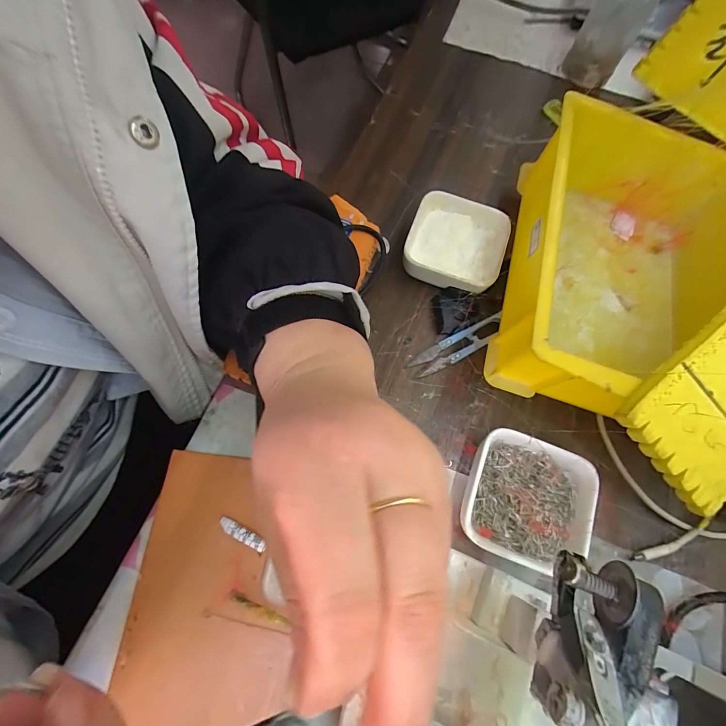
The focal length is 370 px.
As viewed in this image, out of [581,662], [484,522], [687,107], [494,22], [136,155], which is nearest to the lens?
[581,662]

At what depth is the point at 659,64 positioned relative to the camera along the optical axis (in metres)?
0.294

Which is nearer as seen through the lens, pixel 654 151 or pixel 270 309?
pixel 270 309

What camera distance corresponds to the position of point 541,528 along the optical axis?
0.821 feet

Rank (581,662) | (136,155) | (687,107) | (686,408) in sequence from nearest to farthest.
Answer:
(581,662)
(136,155)
(686,408)
(687,107)

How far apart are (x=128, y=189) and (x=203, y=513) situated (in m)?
0.206

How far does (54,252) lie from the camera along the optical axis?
0.557ft

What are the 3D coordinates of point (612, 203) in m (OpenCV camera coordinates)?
(0.240, -0.154, 0.357)

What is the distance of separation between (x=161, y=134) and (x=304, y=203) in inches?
3.46

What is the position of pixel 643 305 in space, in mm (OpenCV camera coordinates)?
(248, -51, 327)

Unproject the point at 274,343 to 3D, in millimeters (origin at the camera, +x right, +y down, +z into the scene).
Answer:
(-45, -10, 189)

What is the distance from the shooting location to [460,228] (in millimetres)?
341

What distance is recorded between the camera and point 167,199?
0.197 meters

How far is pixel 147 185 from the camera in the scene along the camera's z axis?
18.7cm

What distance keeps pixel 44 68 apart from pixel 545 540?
0.362 metres

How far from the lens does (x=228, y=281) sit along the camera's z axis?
0.709ft

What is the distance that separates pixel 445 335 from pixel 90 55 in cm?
26.9

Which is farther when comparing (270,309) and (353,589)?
(270,309)

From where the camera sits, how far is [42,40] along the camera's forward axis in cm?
14.8

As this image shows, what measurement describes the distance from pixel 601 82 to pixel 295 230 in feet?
1.532

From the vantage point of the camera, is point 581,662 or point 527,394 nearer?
point 581,662

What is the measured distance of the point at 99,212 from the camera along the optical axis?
7.38 inches

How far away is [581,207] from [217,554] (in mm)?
429
